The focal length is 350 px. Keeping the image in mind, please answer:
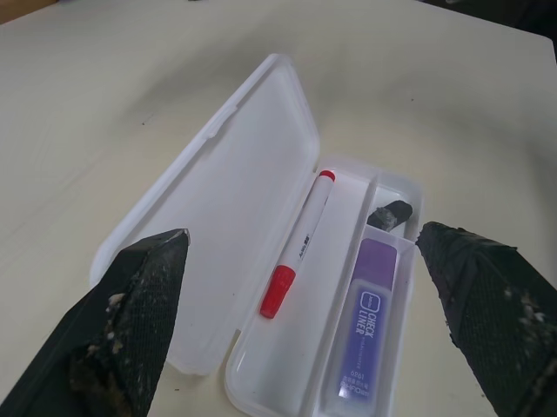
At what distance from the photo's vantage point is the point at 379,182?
286mm

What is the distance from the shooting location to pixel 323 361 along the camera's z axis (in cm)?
18.9

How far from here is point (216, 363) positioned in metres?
0.185

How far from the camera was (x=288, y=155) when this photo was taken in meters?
0.260

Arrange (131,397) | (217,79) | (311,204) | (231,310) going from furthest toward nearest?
(217,79) → (311,204) → (231,310) → (131,397)

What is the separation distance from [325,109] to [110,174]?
0.675 ft

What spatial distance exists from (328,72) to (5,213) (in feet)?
1.082

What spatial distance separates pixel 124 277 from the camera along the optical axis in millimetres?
69

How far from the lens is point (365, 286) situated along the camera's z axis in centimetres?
21.4

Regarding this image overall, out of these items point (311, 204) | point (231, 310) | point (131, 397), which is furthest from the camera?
point (311, 204)

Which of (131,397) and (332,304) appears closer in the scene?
(131,397)

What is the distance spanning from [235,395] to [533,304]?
158mm

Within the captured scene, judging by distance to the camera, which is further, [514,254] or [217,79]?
[217,79]

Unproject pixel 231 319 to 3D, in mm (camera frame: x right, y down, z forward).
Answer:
(-27, 62, 195)

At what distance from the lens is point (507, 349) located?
6.6 centimetres

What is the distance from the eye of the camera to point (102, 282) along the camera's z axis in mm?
68

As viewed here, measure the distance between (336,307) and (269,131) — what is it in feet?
0.403

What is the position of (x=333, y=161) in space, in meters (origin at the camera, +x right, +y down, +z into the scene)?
(0.046, -0.041, 0.287)

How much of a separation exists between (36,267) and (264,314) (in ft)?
0.480

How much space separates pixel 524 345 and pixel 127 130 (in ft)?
1.009

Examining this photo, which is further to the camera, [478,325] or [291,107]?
[291,107]

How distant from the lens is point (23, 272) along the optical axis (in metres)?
0.210

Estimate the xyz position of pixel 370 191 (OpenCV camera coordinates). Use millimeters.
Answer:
(73, -15, 274)
